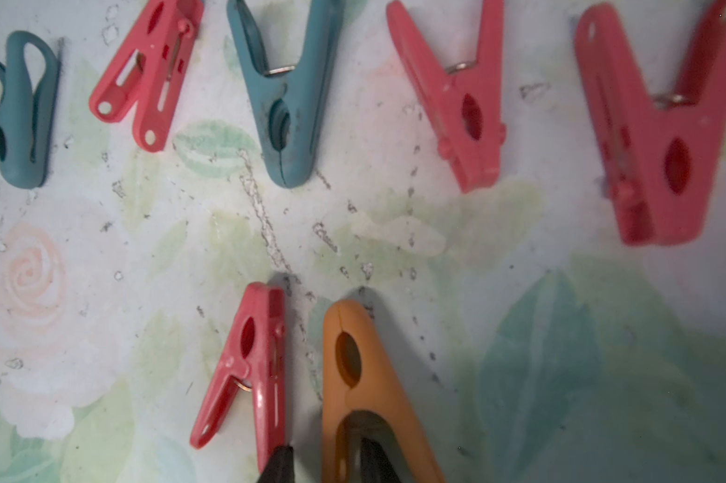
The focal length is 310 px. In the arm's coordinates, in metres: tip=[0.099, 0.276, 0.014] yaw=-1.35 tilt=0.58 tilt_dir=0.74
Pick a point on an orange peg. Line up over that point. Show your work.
Orange peg: pixel (371, 399)
Going straight down, the gripper lands at: (320, 456)
Offset right in the picture ~ 0.017 m
Offset up in the picture ~ 0.020 m
Picture right, in the arm's axes = (cos(yaw), sin(yaw)) = (cos(-1.35), sin(-1.35)) = (0.219, -0.976)
Picture up, in the arm's axes = (-sin(yaw), cos(yaw)) = (0.976, 0.219)
Move = offset right * picture right + offset up * picture up = 0.017 * (0.219, -0.976) + 0.020 * (0.976, 0.219) = (0.023, -0.012) m
Target = tip + move = (0.099, 0.276) + (0.023, -0.012) = (0.122, 0.264) m
Length of the move = sqrt(0.023**2 + (-0.012)**2) = 0.026 m
Already lined up (within 0.02 m)? 0.026 >= 0.02, so no
